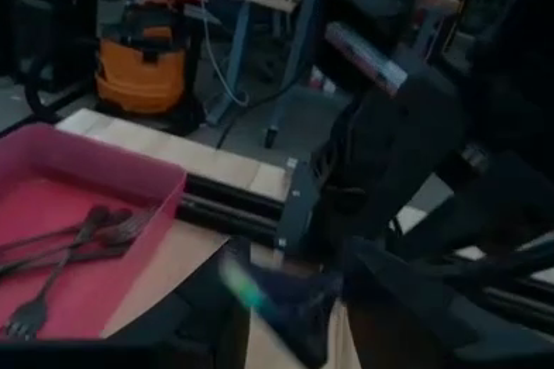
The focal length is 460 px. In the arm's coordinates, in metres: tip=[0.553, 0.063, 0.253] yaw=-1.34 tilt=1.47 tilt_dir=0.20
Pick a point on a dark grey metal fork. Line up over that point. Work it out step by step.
Dark grey metal fork: pixel (26, 323)
Spot straight below the gripper: below the image
Offset right in the image: about -0.149 m
Offset up in the image: about 0.183 m
Image right, in the arm's axes = (cos(yaw), sin(yaw)) = (cos(-1.34), sin(-1.34)) = (0.229, -0.973)
Image up, in the arm's axes = (-sin(yaw), cos(yaw)) = (0.973, 0.229)
Move = offset right * image right + offset up * image up = -0.149 * (0.229, -0.973) + 0.183 * (0.973, 0.229) = (0.144, 0.187) m
New position = tip + move = (0.553, 0.063) + (0.144, 0.187) = (0.697, 0.250) m
Distance to move = sqrt(0.144^2 + 0.187^2) = 0.236 m
Lined up already (within 0.02 m)? 0.236 >= 0.02, so no
